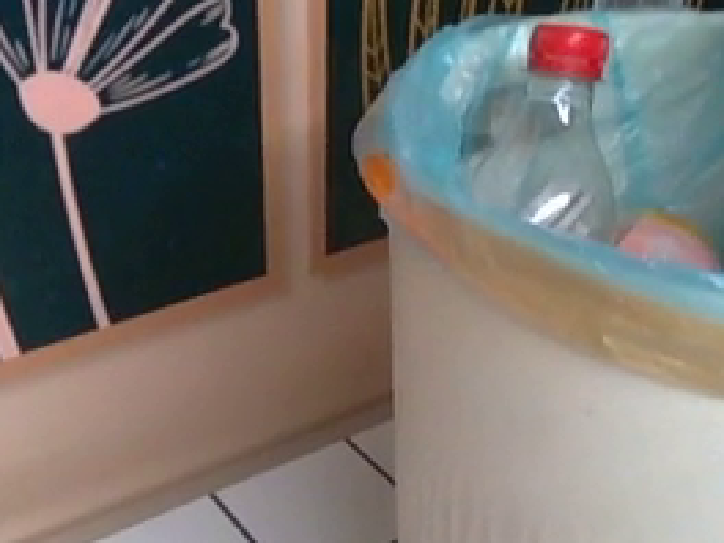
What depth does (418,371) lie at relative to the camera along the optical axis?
393 millimetres

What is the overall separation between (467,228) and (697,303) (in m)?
0.070

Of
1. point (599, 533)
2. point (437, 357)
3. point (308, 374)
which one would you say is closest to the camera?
point (599, 533)

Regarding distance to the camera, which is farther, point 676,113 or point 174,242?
point 174,242

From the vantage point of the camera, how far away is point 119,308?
615mm

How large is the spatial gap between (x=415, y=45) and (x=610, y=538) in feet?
1.276

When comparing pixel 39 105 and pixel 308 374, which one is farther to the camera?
pixel 308 374

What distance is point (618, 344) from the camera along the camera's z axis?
0.998 ft

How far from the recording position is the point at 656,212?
0.496m

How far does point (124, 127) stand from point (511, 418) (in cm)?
30.7

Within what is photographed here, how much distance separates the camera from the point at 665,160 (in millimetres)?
525

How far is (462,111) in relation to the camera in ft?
1.456

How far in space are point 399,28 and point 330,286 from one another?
16.4 cm

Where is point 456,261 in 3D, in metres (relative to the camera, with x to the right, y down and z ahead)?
(0.028, -0.002, 0.328)

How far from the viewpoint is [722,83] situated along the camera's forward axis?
20.09 inches

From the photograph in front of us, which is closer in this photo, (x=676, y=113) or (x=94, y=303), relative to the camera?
(x=676, y=113)

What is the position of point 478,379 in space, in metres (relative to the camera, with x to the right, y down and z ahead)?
(0.038, 0.036, 0.353)

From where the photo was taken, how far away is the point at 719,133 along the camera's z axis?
516mm

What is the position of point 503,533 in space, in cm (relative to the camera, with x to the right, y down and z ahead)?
(5.0, 9.3, 37.9)

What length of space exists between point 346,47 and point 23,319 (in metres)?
0.237

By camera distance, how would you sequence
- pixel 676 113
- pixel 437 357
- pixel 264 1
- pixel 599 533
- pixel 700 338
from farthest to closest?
pixel 264 1 > pixel 676 113 > pixel 437 357 > pixel 599 533 > pixel 700 338

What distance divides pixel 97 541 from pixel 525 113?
34.4 cm

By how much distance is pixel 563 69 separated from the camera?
46.3 centimetres
